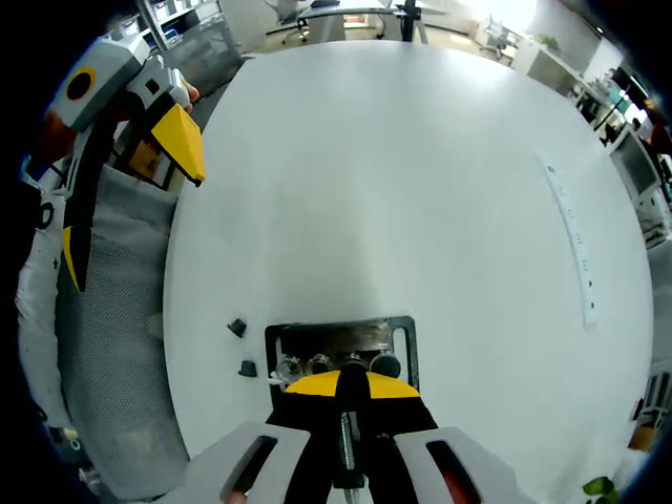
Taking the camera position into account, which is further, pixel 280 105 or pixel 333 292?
pixel 280 105

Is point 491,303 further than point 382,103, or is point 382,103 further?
point 382,103

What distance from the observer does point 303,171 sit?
9.50 inches

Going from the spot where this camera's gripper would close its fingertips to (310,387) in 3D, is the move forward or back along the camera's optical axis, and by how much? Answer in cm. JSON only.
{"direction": "back", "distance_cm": 3.8}

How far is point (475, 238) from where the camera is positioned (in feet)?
0.701

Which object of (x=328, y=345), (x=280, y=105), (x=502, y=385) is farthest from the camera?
(x=280, y=105)

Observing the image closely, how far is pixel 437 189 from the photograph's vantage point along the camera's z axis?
0.229 meters

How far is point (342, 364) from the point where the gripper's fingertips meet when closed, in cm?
2.2

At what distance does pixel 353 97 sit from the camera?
10.85 inches

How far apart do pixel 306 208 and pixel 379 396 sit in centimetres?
19.8

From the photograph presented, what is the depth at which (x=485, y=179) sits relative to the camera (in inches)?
9.12

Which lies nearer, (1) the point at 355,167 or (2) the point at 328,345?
(2) the point at 328,345

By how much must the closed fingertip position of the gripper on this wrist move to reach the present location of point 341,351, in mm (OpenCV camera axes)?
(-8, -3, 26)

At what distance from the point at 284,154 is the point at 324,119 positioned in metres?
0.083

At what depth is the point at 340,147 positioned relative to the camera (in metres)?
0.248

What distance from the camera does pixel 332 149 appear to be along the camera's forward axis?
248 mm

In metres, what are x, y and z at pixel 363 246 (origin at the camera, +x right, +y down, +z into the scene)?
(0.016, -0.021, 0.216)

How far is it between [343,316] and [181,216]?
257 millimetres

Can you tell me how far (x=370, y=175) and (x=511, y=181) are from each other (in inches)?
8.00

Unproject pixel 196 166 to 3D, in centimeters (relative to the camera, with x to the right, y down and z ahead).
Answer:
(-7.6, -5.2, 8.5)

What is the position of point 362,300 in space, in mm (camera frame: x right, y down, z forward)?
(14, 30, 204)

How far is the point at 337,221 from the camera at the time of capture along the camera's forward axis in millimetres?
224

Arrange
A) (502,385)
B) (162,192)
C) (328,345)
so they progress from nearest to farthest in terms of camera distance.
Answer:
(328,345)
(502,385)
(162,192)

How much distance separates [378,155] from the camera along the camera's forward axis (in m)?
0.242

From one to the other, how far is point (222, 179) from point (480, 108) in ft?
1.440

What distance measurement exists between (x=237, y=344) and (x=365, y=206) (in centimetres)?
19.6

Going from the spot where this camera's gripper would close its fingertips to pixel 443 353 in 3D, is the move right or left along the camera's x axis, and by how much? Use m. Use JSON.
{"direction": "right", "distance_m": 0.087}
